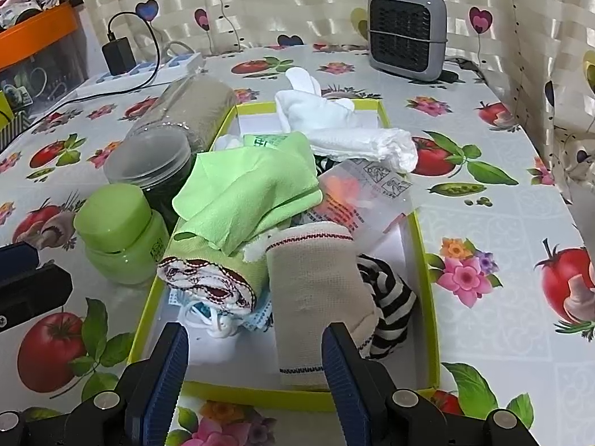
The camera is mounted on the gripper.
Suppose the robot is aiming for the grey heater but is positioned above the green jar by mistake. To fix this, should it move right or left? Answer in JSON.
=> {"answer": "right"}
Pick the item nearer the photo's left edge: the grey heater or the beige sock located at (315,279)? Answer in JSON.
=> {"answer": "the beige sock"}
If the green jar were slid straight toward the beige sock located at (315,279), would it move right or left across the image? Answer in JSON.
=> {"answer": "right"}
Would the lens need a shorter focus distance for the green jar than for the grey heater? Answer in JSON.
=> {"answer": "yes"}
